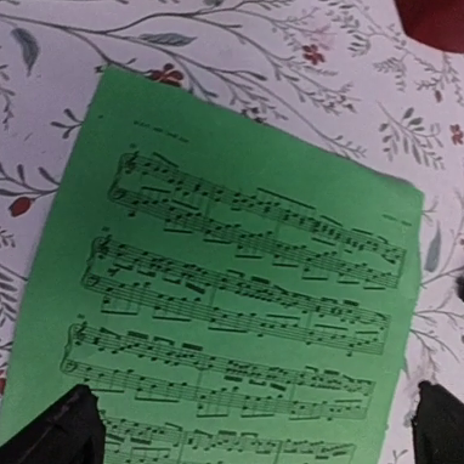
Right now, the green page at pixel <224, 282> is 0.103 m from the gripper tips.
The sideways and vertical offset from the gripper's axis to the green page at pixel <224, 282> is 0.016 m to the left and 0.032 m down.
